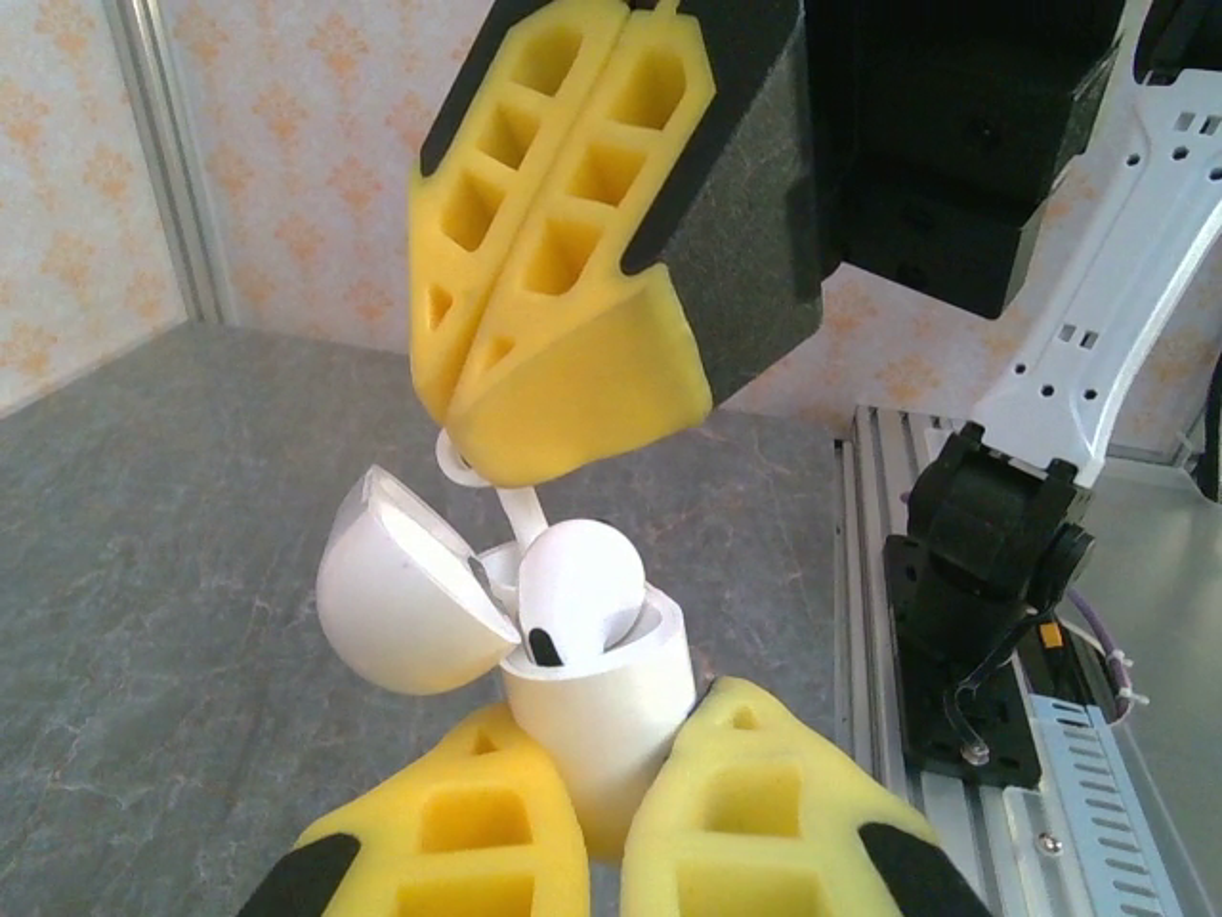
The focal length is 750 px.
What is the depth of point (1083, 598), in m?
0.51
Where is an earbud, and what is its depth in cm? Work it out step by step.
Location: (583, 572)
Edges: (520, 593), (644, 593)
Span in pixels = 644 - 520 = 124 px
True span ≈ 1.4 cm
Depth = focal length * true span / span in pixels = 750 * 1.4 / 124 = 8.5 cm
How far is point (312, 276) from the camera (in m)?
0.82
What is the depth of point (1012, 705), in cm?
43.3
